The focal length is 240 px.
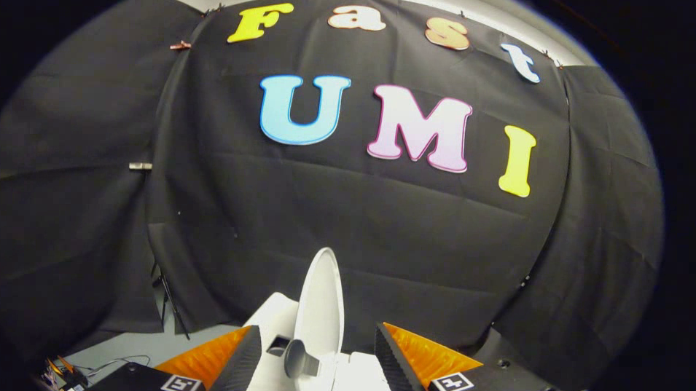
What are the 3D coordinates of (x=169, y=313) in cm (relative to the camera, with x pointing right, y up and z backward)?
(-136.3, -100.1, -117.8)

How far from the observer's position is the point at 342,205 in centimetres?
86.3

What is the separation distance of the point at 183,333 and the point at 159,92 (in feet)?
6.166

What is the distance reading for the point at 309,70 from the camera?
76.2cm

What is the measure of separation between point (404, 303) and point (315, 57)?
1.226 m

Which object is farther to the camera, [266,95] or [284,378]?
[266,95]

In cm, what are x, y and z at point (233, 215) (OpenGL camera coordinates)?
(-48.2, -8.6, -90.9)

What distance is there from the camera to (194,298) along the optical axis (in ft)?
3.522

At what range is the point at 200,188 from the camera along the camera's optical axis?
0.908 metres

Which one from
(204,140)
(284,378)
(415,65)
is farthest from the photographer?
(204,140)

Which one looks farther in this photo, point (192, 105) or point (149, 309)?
point (149, 309)

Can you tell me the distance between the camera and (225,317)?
45.90 inches

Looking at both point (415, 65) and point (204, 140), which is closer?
point (415, 65)

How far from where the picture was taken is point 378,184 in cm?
83.4

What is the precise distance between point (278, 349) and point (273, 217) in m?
0.601

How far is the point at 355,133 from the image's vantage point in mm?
805

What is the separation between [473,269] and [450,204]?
0.347 m

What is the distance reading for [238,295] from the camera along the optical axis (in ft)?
3.357

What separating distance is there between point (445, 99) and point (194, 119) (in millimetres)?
1023

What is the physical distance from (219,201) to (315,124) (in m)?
0.550

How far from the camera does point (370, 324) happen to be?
950mm

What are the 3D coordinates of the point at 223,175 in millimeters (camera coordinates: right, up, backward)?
(-506, 107, -870)

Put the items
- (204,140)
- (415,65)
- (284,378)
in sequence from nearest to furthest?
(284,378)
(415,65)
(204,140)
